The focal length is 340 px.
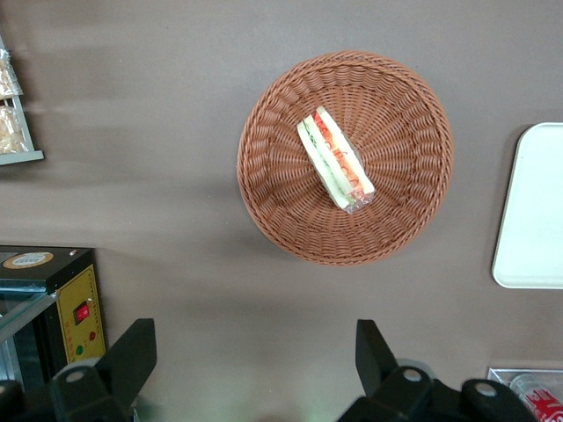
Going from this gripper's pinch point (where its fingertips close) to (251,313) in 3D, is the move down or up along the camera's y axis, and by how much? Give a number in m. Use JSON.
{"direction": "down", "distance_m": 0.119}

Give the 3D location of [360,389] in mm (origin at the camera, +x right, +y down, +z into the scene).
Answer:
(143, 326, 638)

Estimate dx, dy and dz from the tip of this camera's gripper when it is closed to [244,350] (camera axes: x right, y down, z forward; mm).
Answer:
(-60, 193, 455)

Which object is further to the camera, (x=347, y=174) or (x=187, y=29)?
(x=187, y=29)

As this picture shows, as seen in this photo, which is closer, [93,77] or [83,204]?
[93,77]

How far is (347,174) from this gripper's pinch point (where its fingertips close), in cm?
28.2

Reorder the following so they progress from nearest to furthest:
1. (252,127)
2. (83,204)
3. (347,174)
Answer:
1. (347,174)
2. (252,127)
3. (83,204)

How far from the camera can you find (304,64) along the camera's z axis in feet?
1.409

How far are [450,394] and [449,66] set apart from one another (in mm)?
496

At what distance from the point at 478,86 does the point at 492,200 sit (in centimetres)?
17.5

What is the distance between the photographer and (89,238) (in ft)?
1.848

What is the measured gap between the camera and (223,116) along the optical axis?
505 mm

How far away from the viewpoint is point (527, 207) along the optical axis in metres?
0.530

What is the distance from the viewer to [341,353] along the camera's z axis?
61.7cm

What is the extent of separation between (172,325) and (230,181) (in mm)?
285

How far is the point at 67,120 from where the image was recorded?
511 mm

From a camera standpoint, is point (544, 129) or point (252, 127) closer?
point (252, 127)

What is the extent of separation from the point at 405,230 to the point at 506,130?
212 millimetres

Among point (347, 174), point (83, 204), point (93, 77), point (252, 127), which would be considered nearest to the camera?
point (347, 174)

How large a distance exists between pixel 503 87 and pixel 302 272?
40.7 centimetres

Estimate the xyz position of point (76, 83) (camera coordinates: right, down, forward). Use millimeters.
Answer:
(-303, -194, 495)

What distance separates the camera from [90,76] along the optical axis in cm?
49.2

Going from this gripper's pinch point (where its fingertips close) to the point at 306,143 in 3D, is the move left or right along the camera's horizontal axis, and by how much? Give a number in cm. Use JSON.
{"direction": "right", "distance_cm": 4.2}

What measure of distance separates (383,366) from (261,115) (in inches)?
15.37

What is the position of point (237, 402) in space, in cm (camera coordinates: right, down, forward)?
(-8.8, 35.9, 65.2)

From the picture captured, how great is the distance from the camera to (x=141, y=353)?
0.134 metres

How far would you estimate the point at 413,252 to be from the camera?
559mm
